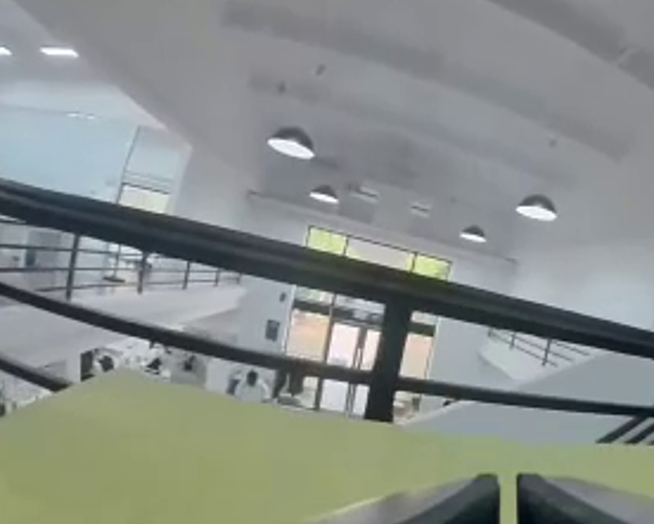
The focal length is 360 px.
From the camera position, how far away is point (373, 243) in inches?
256.64

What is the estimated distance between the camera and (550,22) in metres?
2.417

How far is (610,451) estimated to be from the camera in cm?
45.7

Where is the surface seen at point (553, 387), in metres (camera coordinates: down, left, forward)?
(0.842, -1.430, 1.930)

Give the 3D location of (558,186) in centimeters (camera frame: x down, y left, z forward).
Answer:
(-129.3, -337.3, 466.0)

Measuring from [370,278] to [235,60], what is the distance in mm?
5041

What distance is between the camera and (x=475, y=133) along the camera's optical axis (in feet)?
14.699

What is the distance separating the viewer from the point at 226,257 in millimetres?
719

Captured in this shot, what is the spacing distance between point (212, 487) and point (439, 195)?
634.9 cm

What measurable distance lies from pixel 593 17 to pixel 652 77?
2.873 ft

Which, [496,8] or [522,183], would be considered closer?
[496,8]

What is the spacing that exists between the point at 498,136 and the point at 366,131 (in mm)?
2002

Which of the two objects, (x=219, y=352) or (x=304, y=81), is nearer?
(x=219, y=352)

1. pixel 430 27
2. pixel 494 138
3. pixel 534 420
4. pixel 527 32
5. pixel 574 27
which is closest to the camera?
pixel 534 420

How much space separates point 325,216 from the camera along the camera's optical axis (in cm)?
670.2

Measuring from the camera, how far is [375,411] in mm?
707

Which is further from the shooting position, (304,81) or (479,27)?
(304,81)

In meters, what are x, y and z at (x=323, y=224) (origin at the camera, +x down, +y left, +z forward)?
(-0.668, 0.073, 6.701)

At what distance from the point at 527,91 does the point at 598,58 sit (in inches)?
39.22

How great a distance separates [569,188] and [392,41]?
336.3 centimetres

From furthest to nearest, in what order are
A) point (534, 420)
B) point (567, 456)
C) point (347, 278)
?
point (534, 420), point (347, 278), point (567, 456)

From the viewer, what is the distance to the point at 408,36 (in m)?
3.516

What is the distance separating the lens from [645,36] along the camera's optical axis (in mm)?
1987
